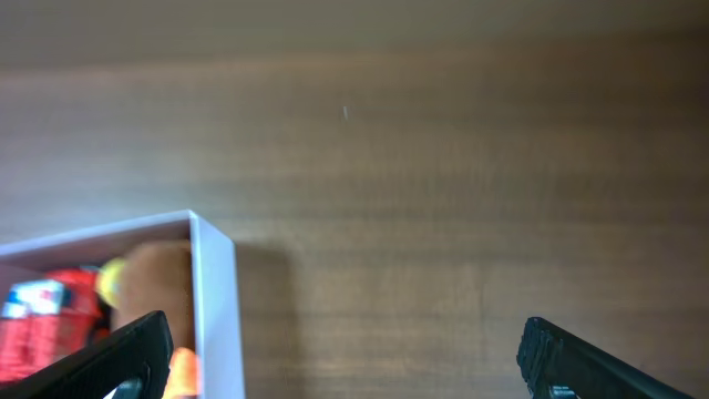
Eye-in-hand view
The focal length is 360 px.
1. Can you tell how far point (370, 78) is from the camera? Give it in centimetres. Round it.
46 centimetres
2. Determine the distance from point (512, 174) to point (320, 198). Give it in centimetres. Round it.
21 centimetres
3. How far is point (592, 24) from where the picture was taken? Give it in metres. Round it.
0.45 metres
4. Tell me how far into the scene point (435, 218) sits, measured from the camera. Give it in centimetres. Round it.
38 centimetres
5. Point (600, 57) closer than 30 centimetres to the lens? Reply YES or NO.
NO
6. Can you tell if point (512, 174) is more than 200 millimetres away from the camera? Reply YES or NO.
YES
